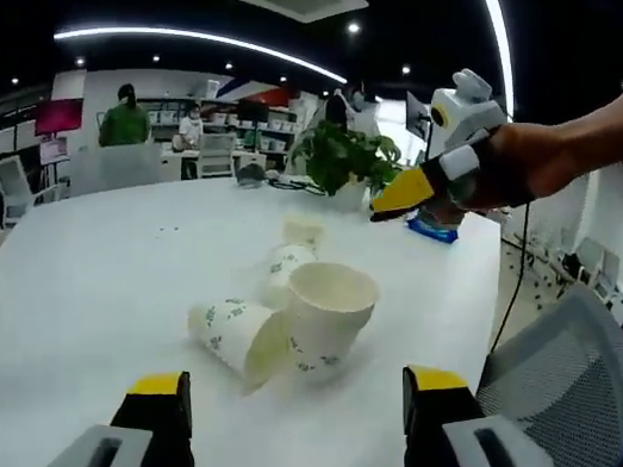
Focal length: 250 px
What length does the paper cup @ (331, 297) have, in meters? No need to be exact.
0.10 m
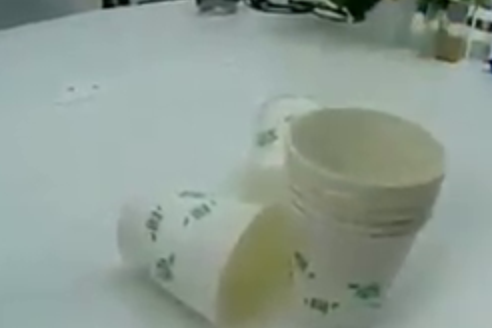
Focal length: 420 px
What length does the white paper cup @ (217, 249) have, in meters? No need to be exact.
0.09 m
